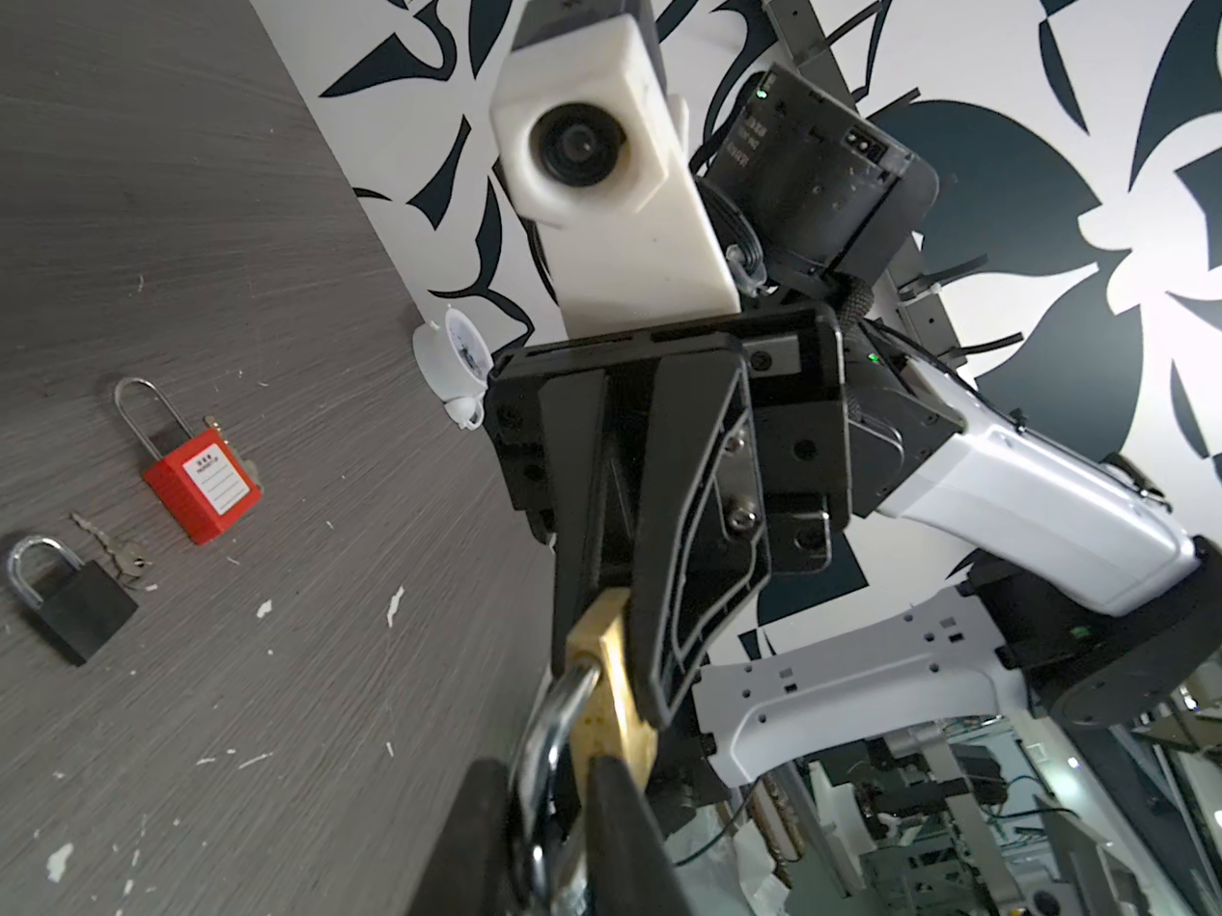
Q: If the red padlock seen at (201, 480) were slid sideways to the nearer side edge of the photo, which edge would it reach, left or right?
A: left
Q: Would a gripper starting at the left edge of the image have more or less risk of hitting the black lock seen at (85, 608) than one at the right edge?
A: more
